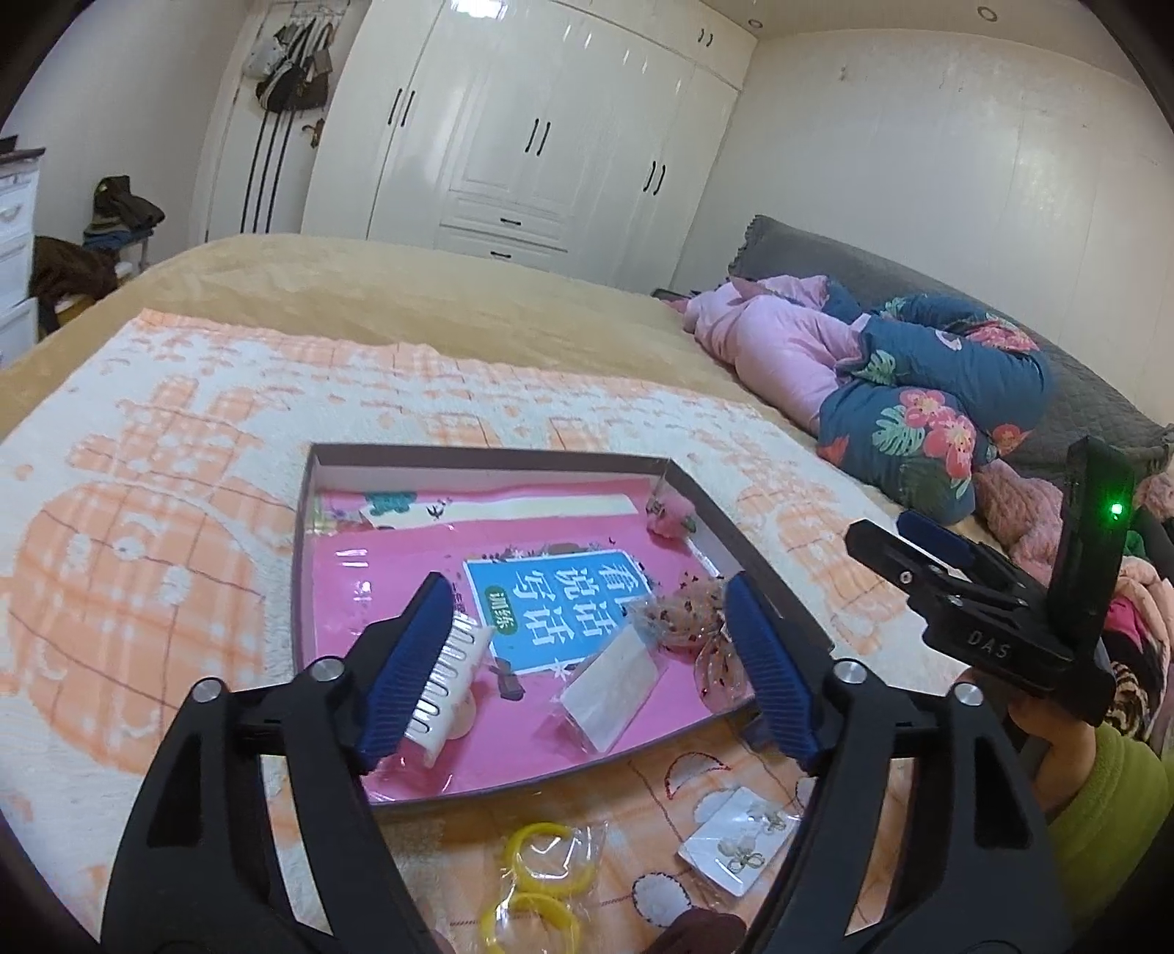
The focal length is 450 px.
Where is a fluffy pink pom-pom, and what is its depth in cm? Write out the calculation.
Pixel: (670, 516)
Opposite edges: (647, 501), (696, 525)
Apparent size = √((696 - 647)² + (525 - 501)²) = 55 px
Physical size ≈ 4.6 cm
Distance = focal length · physical size / apparent size = 450 · 4.6 / 55 = 37.6 cm
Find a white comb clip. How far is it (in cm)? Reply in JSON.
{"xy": [452, 687], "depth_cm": 16.2}
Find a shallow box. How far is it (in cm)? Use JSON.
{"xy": [305, 558], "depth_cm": 20.6}
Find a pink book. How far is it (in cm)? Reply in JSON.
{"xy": [555, 595], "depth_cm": 27.1}
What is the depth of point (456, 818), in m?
0.141
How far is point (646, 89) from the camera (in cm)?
201.9
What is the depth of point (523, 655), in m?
0.227
